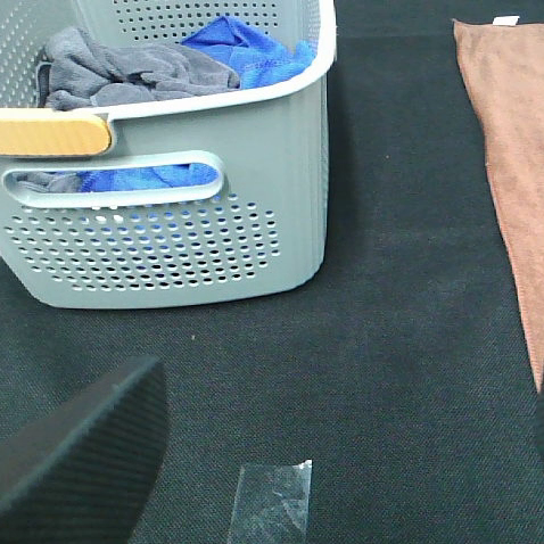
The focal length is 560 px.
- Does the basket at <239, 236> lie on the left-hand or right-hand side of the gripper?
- left
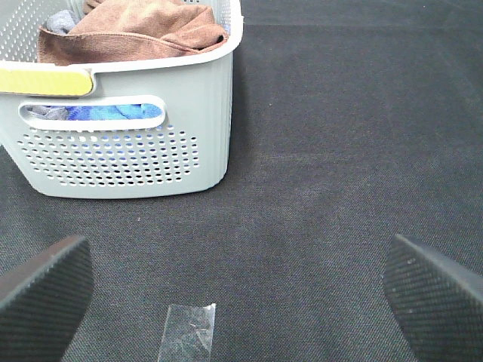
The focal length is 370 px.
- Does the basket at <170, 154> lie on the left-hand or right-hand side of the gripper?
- left
